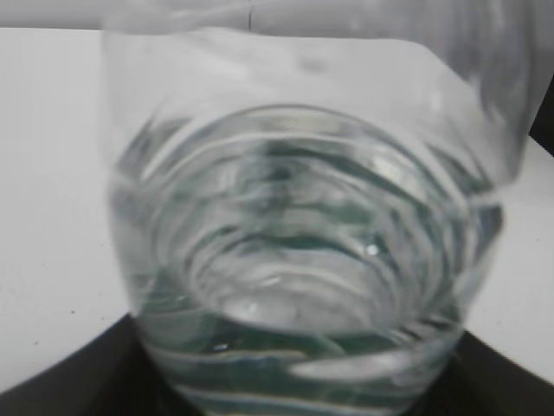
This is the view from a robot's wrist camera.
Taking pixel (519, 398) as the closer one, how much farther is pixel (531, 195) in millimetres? 191 mm
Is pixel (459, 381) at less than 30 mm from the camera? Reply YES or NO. NO
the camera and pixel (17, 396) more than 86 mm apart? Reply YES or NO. NO
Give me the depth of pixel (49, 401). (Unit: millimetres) 64 mm
